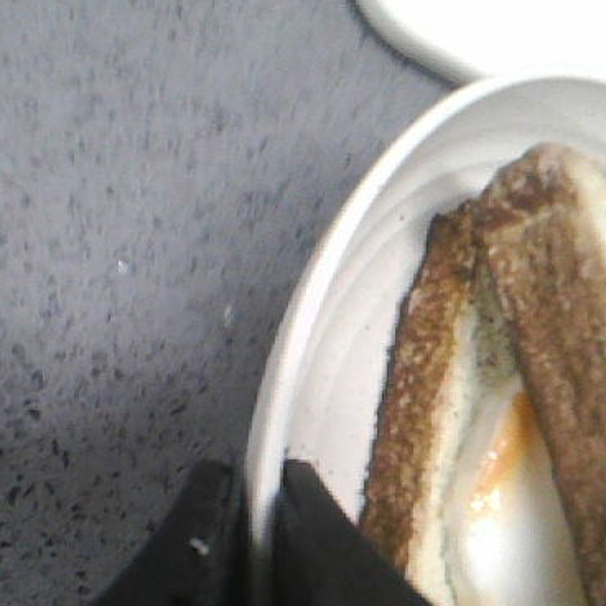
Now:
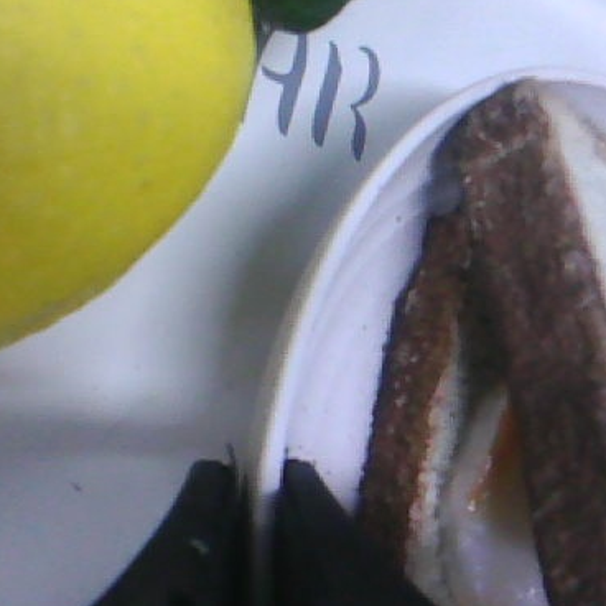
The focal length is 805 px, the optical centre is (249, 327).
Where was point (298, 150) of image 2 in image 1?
out of view
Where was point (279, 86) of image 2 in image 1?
out of view
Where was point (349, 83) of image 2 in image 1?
out of view
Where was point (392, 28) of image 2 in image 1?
out of view
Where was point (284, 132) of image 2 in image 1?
out of view
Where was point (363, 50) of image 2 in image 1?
out of view
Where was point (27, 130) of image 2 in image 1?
out of view
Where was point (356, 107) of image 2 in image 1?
out of view
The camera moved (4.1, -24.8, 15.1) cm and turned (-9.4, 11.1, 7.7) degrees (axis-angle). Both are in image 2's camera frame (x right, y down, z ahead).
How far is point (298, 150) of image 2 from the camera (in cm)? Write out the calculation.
Match in image 1: out of view, so can't triangulate
Estimated depth ≈ 18.2 cm
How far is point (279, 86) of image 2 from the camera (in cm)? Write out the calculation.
Match in image 1: out of view, so can't triangulate
Estimated depth ≈ 18.1 cm
